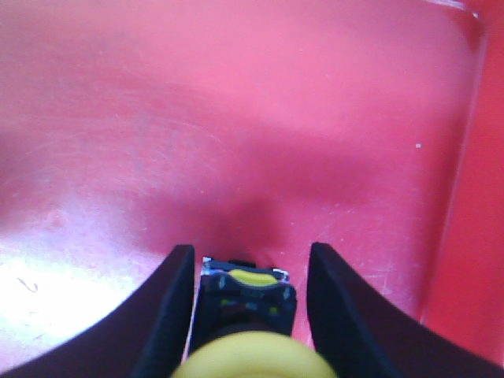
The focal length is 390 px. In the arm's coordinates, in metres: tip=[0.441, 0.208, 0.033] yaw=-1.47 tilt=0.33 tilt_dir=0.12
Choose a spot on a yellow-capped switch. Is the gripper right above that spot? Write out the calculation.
Yellow-capped switch: at (246, 314)
Spot straight below the gripper: (251, 274)
Error right in the picture ≈ -0.002 m
Error up in the picture ≈ -0.007 m
Picture right, in the arm's axes = (cos(yaw), sin(yaw)) = (cos(-1.47), sin(-1.47)) = (0.101, -0.995)
Picture up, in the arm's axes = (-sin(yaw), cos(yaw)) = (0.995, 0.101)
Move = error right · picture right + error up · picture up = -0.002 · (0.101, -0.995) + (-0.007) · (0.995, 0.101) = (-0.007, 0.001) m
Goal = tip + move = (0.441, 0.208) + (-0.007, 0.001) = (0.434, 0.209) m
Length of the move = √((-0.007)² + 0.001²) = 0.007 m
Lined up (within 0.02 m)? 0.007 < 0.02, so yes
